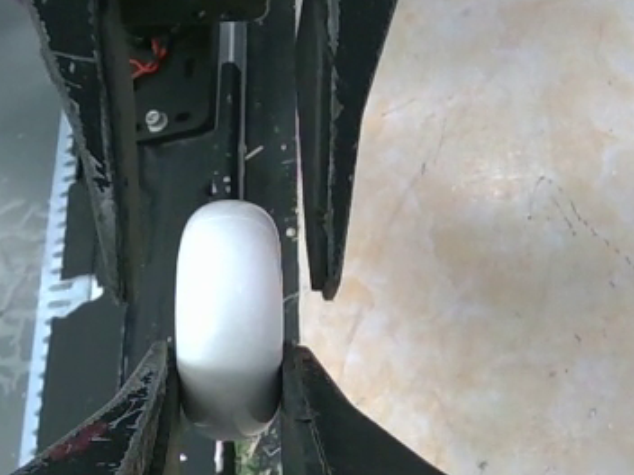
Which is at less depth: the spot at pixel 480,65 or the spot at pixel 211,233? spot at pixel 211,233
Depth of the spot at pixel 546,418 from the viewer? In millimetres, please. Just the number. 312
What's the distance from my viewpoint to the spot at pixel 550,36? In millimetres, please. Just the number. 379
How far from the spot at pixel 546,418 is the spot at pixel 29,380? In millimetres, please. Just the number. 284
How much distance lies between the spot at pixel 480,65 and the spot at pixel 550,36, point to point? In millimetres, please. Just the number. 37
